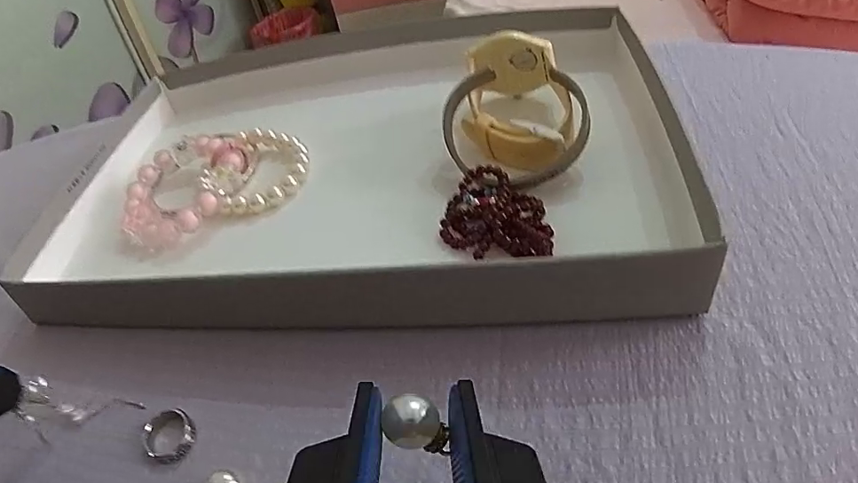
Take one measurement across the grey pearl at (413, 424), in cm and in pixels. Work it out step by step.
Real size: about 1.3 cm
Endpoints: (413, 449), (415, 394)
Size in pixels = sqrt((415 - 413)^2 + (449 - 394)^2) = 55 px
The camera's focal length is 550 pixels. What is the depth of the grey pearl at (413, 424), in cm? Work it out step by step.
Distance from the camera = focal length * real size / size in pixels = 550 * 1.3 / 55 = 13.0 cm
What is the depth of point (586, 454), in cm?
15.4
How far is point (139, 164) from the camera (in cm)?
33.7
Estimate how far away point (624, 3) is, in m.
1.067
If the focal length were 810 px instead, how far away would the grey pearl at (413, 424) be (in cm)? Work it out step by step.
Distance from the camera = focal length * real size / size in pixels = 810 * 1.3 / 55 = 19.1 cm
